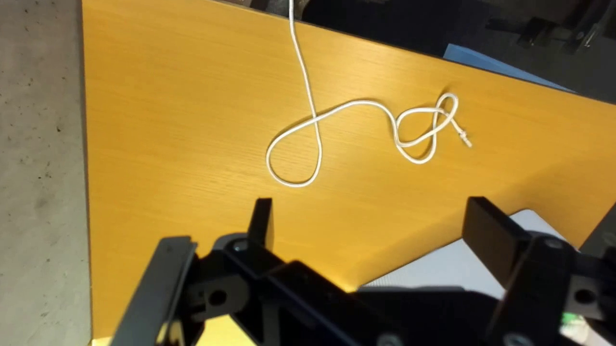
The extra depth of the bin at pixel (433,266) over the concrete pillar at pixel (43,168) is 0.162 m.
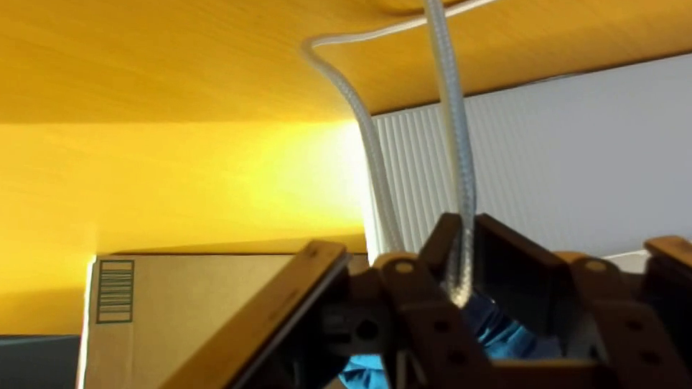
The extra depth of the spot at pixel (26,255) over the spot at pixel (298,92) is 0.206 m.
